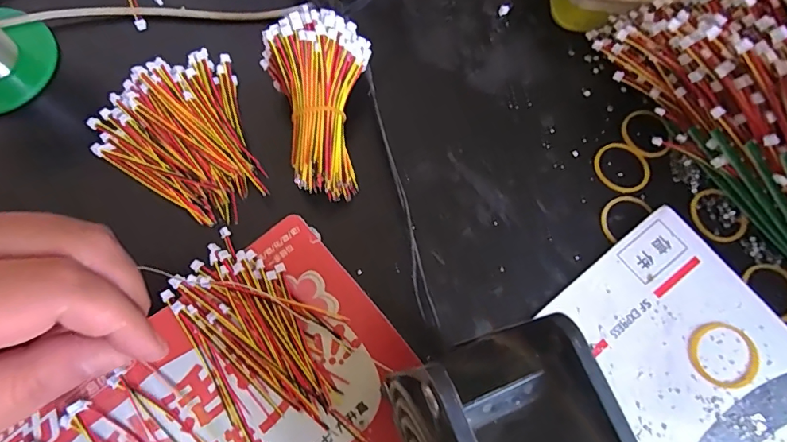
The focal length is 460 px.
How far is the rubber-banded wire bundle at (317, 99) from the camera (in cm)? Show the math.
Edge pixels: (321, 8), (302, 190)
Real size ≈ 9.3 cm
Size in pixels = √((321 - 302)² + (190 - 8)²) = 183 px
Depth = focal length × real size / size in pixels = 460 × 9.3 / 183 = 23.4 cm
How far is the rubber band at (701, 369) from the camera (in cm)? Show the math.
Edge pixels: (687, 356), (759, 356)
Real size ≈ 3.5 cm
Size in pixels = 759 - 687 = 72 px
Depth = focal length × real size / size in pixels = 460 × 3.5 / 72 = 22.4 cm
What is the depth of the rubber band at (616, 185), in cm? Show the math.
Edge pixels: (593, 167), (650, 167)
Real size ≈ 3.2 cm
Size in pixels = 650 - 593 = 57 px
Depth = focal length × real size / size in pixels = 460 × 3.2 / 57 = 25.8 cm
